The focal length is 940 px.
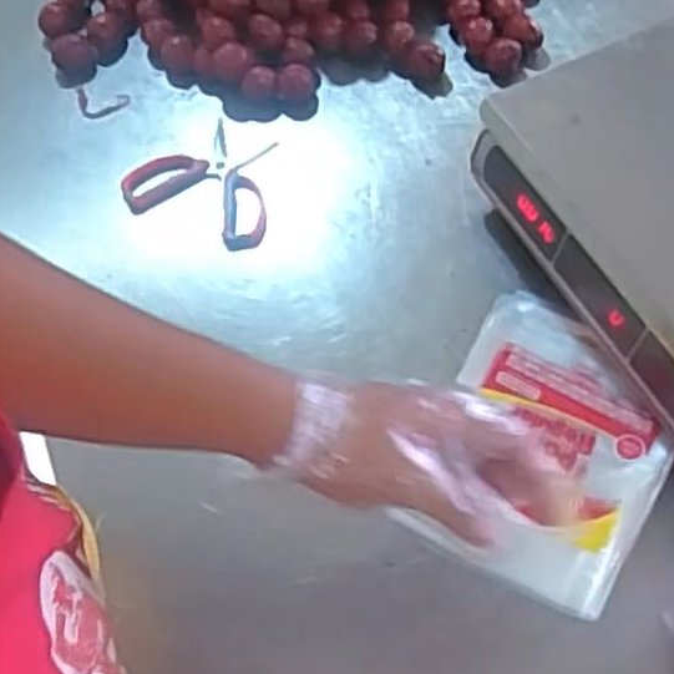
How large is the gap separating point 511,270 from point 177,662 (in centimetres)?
39.2

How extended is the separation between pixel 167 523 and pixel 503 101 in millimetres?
415

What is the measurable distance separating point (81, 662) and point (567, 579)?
1.105ft

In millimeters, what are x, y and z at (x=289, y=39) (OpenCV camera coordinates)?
(-47, -294, 918)

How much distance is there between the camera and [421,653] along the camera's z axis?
67.0cm

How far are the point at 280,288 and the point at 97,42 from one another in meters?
0.36

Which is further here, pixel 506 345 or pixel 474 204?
pixel 474 204

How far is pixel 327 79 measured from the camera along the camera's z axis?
91.6 cm

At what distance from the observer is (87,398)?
513mm

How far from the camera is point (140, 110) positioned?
3.000 feet

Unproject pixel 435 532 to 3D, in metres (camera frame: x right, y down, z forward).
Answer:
(0.069, 0.137, 0.669)

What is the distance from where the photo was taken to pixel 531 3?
94.9 centimetres

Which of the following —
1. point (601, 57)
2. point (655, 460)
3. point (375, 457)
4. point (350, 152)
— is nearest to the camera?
point (375, 457)

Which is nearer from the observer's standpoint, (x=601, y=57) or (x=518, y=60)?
(x=601, y=57)

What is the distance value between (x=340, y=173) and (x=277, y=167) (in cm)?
6.0

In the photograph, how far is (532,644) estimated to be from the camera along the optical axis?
2.149 feet

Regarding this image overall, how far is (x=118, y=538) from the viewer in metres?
0.67

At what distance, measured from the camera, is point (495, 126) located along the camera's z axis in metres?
0.74

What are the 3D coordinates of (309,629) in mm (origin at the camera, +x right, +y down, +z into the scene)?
(-19, 206, 679)

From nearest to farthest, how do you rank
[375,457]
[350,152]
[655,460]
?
[375,457]
[655,460]
[350,152]

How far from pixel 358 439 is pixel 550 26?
615 mm

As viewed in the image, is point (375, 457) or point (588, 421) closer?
point (375, 457)

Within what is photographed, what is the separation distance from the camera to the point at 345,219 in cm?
83.3
